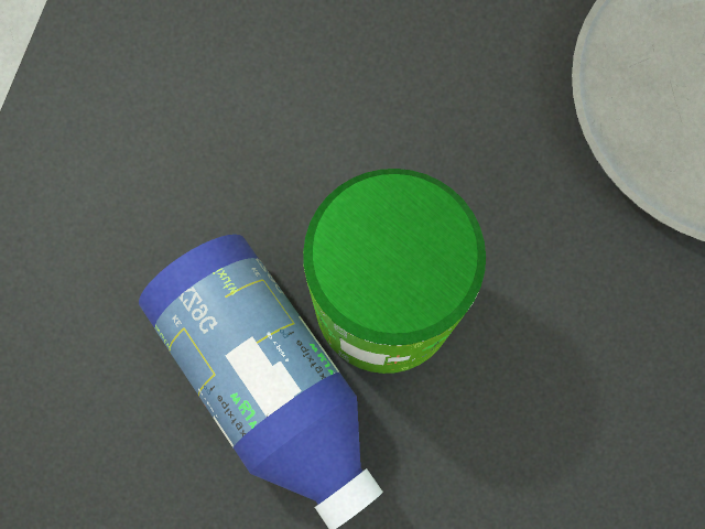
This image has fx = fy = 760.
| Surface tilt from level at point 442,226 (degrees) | 0 |
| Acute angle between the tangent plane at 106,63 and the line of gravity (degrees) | 90 |
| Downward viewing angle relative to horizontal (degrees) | 76 |
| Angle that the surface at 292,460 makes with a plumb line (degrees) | 51 |
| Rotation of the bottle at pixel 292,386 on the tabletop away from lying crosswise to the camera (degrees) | 54 |
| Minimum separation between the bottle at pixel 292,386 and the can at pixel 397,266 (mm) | 5 |
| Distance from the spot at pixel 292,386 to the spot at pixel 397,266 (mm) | 79 |
